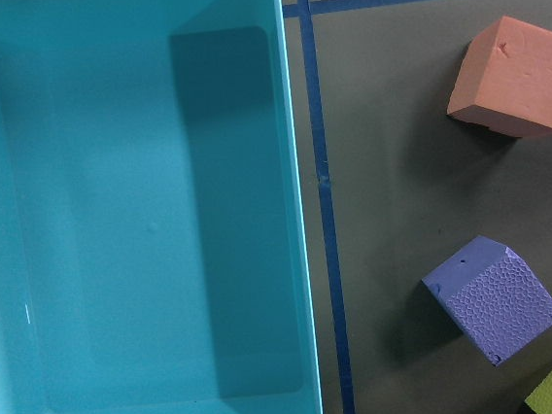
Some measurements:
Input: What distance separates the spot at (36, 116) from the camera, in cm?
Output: Measured from the camera, the spot at (36, 116) is 36.3 cm away.
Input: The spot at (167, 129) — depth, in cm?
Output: Measured from the camera, the spot at (167, 129) is 36.1 cm away.
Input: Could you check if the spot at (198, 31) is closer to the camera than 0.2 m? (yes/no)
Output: No
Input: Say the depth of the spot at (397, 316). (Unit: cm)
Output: The estimated depth of the spot at (397, 316) from the camera is 37.1 cm.
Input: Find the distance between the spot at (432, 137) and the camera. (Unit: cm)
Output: In this image, the depth of the spot at (432, 137) is roughly 35.7 cm.
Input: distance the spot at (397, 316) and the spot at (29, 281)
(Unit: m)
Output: The actual distance between the spot at (397, 316) and the spot at (29, 281) is close to 0.305 m.
